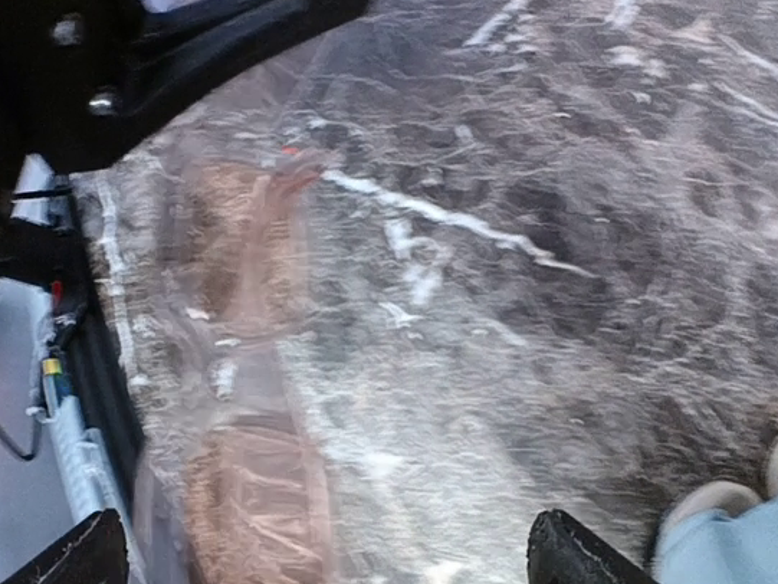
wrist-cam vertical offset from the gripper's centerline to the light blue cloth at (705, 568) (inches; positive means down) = 0.9
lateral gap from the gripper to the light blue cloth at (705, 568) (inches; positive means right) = 4.2
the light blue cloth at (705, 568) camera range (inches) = 3.7
